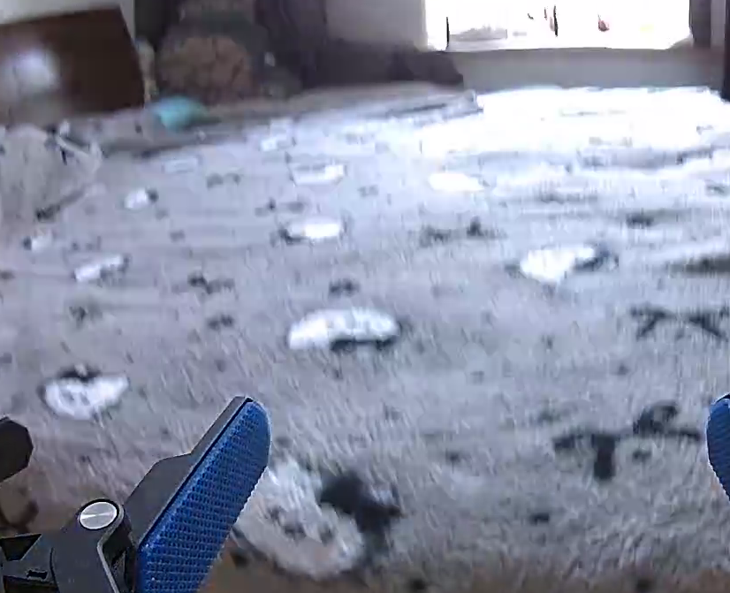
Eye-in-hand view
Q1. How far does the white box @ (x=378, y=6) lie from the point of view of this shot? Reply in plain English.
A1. It's about 173.5 cm away.

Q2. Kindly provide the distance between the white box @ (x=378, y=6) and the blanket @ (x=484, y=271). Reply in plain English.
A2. Just about 158.9 cm.

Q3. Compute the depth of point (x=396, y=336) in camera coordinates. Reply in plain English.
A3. 42.8 cm from the camera.

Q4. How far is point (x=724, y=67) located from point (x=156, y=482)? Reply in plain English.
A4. They're about 195.5 cm apart.

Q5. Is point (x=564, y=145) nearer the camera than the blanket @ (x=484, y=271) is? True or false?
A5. false

